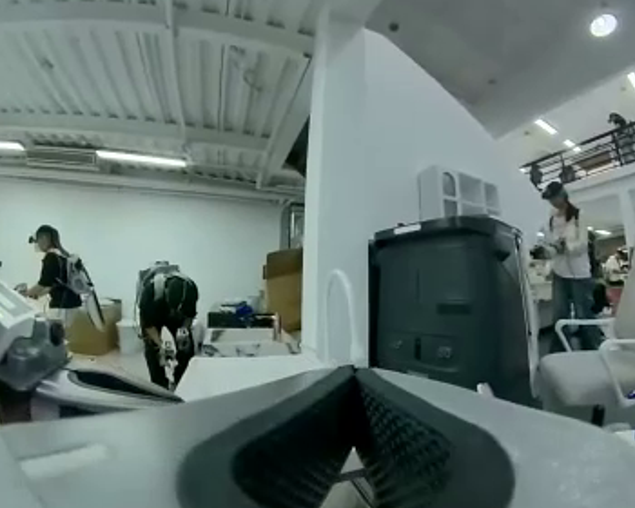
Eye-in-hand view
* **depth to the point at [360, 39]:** 1.3 m
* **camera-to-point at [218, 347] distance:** 1.2 m
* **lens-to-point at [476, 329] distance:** 0.8 m
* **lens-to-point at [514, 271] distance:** 0.9 m
